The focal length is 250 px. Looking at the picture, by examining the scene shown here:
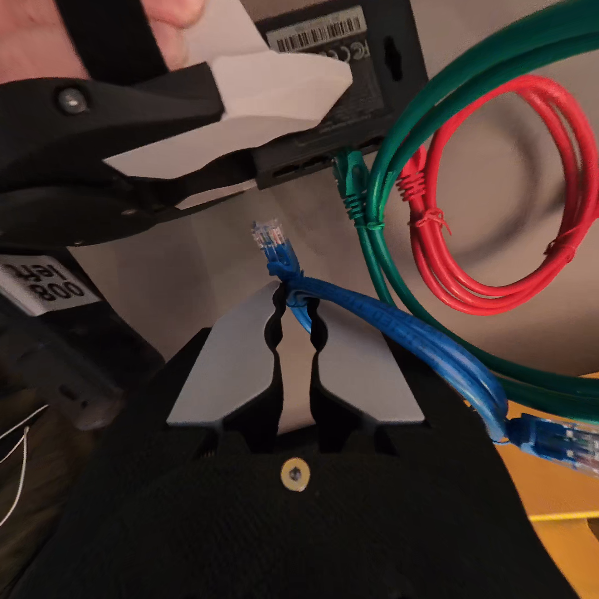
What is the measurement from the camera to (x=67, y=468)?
0.914 feet

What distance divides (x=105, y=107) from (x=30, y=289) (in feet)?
0.261

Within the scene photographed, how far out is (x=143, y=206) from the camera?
0.387 ft

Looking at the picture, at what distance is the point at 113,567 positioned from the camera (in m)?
0.039

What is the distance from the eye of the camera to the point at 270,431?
300 mm

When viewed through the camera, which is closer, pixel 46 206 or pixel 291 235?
pixel 46 206

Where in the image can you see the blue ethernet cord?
(389,321)

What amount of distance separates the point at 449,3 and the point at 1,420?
0.492 meters

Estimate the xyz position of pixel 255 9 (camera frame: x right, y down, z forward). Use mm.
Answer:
(-28, -187, 162)

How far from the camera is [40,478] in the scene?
0.257 m

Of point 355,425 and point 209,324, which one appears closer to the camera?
point 355,425

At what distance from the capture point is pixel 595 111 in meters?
0.152

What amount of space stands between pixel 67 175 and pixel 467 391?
140 millimetres

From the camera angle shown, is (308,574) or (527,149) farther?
(527,149)

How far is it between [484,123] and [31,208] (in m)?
0.238

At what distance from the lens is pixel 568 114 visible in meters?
0.137

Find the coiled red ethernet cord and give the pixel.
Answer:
[418, 181]

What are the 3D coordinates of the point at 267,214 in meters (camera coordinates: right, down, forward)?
(-0.026, -0.070, 0.208)

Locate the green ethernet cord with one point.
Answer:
(351, 181)

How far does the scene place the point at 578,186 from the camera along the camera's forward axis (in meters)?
0.151

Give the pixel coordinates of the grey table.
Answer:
(324, 207)
